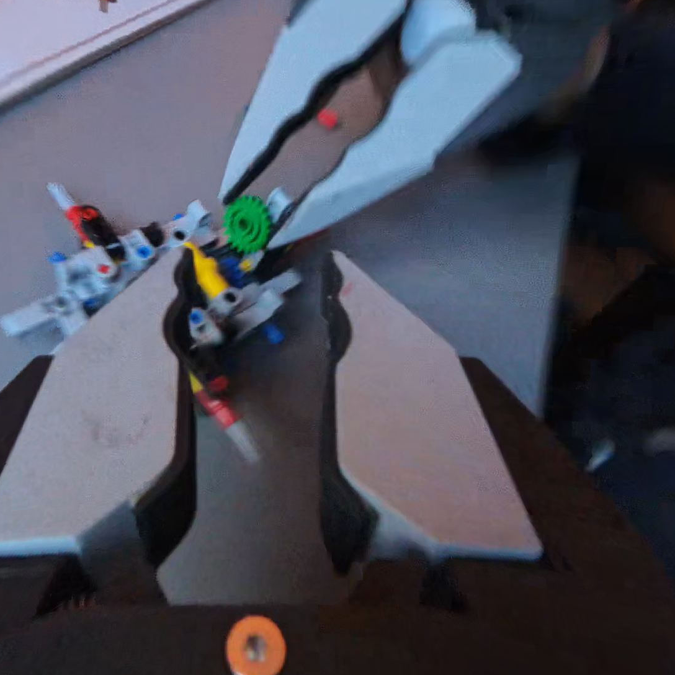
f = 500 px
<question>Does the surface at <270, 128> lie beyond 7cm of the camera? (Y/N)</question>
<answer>Y</answer>
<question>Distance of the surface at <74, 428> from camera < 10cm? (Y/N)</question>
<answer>Y</answer>
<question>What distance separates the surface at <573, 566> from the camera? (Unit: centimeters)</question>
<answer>6.9cm</answer>
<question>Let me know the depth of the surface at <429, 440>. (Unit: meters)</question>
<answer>0.082m</answer>
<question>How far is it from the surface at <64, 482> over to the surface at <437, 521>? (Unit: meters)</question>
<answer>0.051m</answer>
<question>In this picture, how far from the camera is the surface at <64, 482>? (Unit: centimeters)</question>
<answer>6.7cm</answer>
